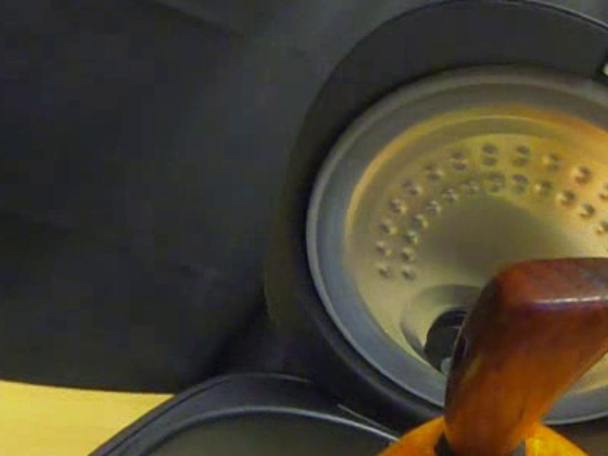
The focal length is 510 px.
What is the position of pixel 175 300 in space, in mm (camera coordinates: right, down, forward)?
(-258, 156, 953)

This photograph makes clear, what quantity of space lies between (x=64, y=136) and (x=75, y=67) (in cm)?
12.2

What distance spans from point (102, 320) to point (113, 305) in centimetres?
4.8

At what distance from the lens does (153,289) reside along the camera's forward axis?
3.045 feet

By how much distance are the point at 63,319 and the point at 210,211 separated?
0.391 metres

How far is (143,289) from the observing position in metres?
0.921

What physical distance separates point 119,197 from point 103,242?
98 millimetres

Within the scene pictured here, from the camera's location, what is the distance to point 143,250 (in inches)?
34.91

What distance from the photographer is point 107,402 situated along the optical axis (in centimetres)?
62.9

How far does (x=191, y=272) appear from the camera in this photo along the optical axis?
3.076 ft

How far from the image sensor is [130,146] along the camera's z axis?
2.613 ft

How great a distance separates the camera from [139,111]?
77.5cm

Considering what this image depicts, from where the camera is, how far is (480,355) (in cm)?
8.4

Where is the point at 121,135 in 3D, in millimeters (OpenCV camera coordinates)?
(-314, -163, 783)

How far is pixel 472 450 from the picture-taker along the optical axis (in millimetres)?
101

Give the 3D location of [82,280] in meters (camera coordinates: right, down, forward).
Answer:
(-0.426, 0.109, 0.870)
